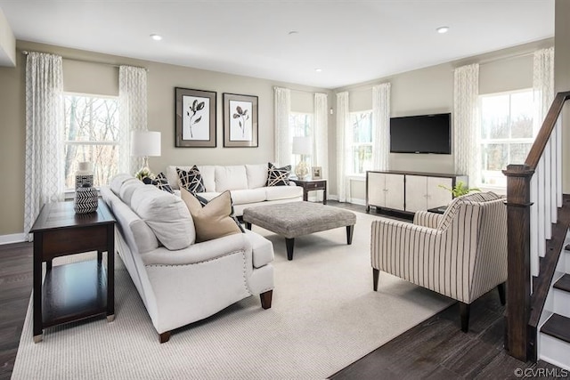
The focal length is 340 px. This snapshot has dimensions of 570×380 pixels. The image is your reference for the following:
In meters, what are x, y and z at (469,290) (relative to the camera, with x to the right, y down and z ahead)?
(1.20, 0.65, 2.18)

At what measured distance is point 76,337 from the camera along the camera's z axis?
7.12ft

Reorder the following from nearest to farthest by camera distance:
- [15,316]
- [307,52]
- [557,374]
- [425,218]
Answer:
[557,374]
[15,316]
[425,218]
[307,52]

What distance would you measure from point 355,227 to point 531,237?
3.37 m

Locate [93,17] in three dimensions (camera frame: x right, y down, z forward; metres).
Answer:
(-2.08, -1.88, 3.65)

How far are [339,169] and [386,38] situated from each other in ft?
11.9

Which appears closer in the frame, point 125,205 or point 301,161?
point 125,205

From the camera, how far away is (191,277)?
218cm

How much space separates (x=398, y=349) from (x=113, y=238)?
6.53 ft

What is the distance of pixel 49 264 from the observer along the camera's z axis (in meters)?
3.11

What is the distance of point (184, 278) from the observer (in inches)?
84.6

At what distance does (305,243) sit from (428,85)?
3673mm

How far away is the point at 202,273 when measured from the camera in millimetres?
2223

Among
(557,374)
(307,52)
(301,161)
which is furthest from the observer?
(301,161)

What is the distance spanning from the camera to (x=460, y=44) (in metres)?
4.62

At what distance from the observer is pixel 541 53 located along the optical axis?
14.4ft

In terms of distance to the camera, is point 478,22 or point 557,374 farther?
point 478,22

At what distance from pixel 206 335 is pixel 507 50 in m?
5.39

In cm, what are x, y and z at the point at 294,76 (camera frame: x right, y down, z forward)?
(18, -220, 645)

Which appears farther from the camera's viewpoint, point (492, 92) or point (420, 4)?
point (492, 92)

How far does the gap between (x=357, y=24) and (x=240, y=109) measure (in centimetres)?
296

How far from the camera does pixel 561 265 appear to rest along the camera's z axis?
85.6 inches

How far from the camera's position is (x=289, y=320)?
2.39 meters
